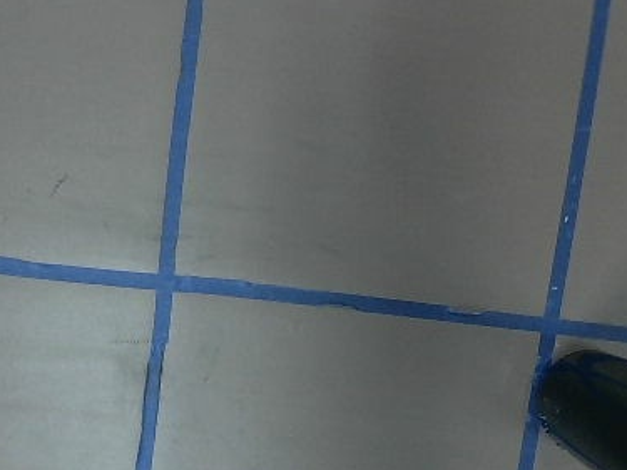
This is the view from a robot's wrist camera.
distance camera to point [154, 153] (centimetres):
46.3
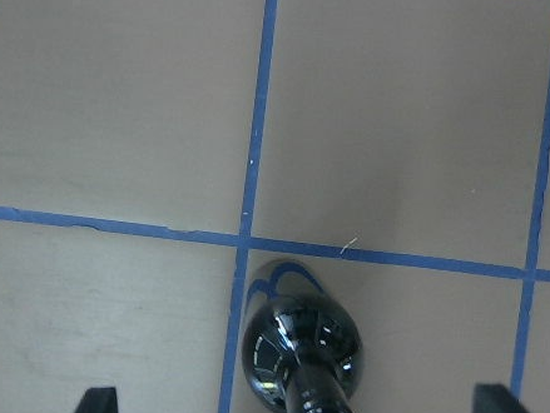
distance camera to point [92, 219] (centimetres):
47.8
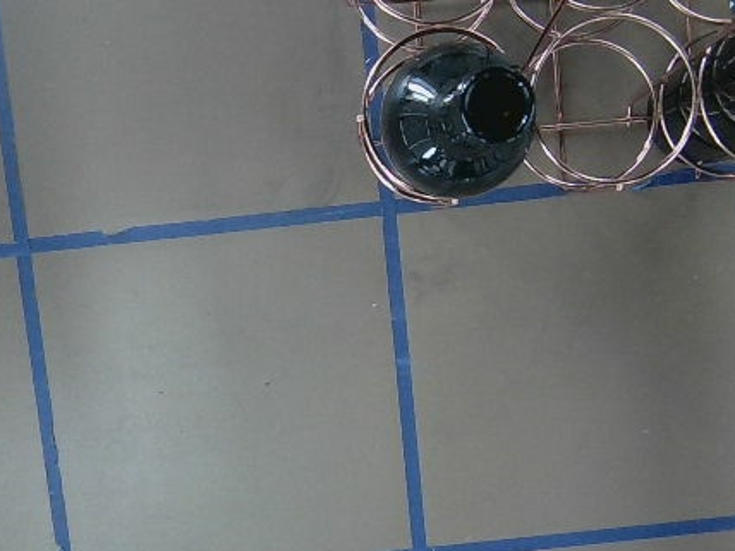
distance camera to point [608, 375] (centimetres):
53.6
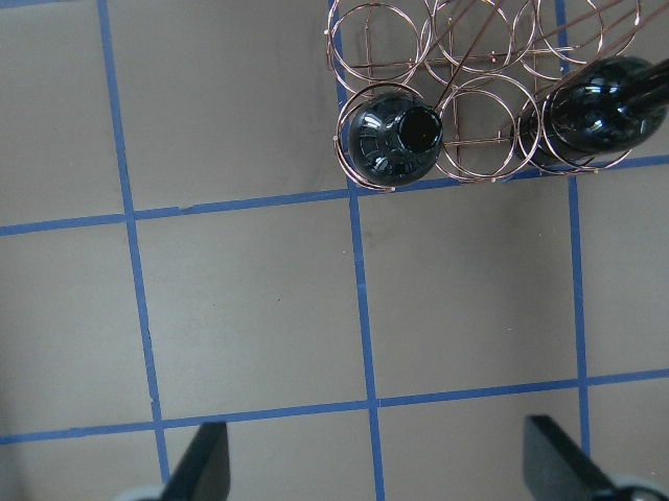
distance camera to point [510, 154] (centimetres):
49.7
